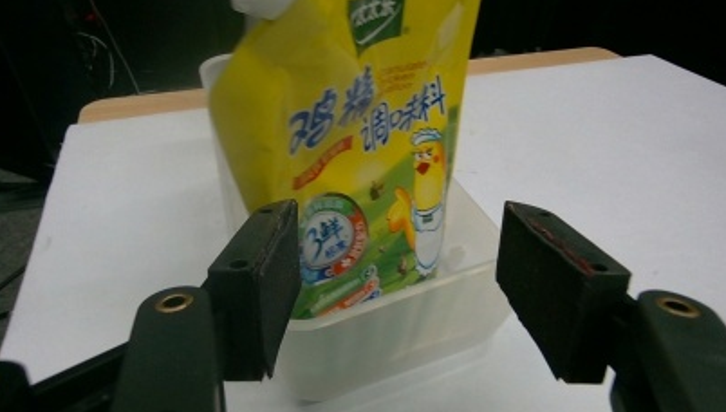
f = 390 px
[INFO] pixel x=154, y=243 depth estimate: 27.2 centimetres.
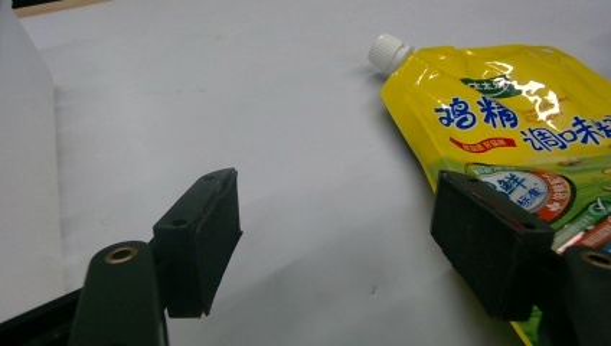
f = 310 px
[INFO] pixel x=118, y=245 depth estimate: 6.7 centimetres.
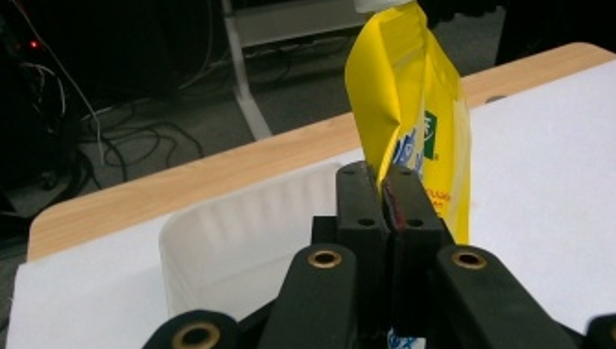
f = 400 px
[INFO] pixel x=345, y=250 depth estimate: 7.4 centimetres.
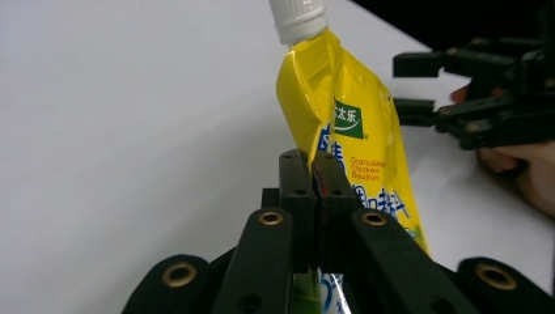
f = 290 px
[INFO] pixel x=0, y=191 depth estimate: 14.6 centimetres.
